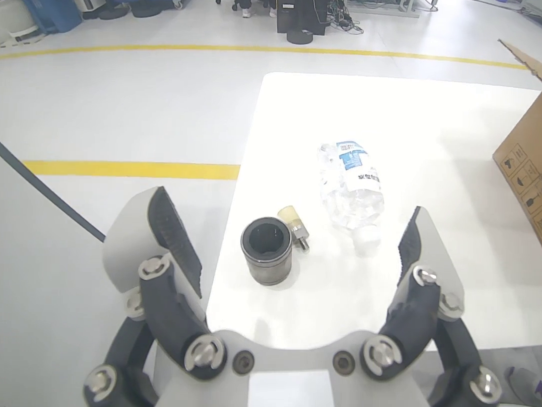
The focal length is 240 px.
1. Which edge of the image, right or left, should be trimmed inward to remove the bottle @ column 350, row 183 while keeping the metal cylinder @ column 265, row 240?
Right.
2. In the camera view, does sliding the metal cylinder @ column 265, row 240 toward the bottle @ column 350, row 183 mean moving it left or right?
Right.
